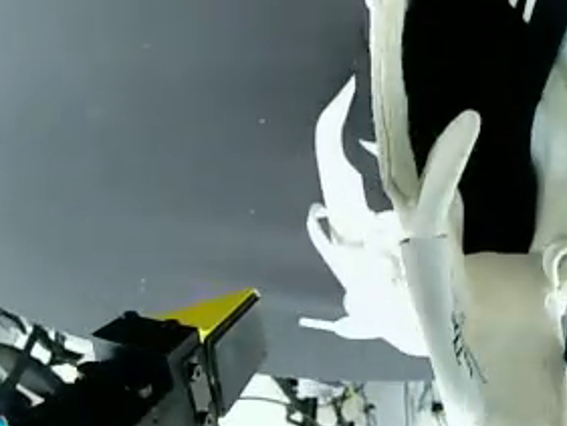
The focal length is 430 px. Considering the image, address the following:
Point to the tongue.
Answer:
(446, 219)

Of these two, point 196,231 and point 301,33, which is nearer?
point 301,33

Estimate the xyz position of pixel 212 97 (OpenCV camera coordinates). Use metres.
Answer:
(-0.037, -0.054, 0.205)

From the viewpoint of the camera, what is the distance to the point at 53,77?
0.221 meters

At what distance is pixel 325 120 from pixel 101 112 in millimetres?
131

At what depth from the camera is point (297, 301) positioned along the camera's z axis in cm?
29.3

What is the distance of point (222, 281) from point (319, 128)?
0.471 ft

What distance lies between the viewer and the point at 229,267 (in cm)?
28.3

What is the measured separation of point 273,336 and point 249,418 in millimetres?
2376

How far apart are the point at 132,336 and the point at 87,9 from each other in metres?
0.179

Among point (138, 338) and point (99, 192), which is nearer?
point (138, 338)

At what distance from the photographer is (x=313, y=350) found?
33.3 cm

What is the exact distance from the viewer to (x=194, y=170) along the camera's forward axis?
0.775 feet

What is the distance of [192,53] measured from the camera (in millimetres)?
192

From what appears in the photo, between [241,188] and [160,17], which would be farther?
[241,188]

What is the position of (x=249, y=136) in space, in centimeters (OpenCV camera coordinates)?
(-1.8, -3.8, 21.4)

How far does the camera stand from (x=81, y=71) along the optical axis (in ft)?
0.700

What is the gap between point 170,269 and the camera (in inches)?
11.83
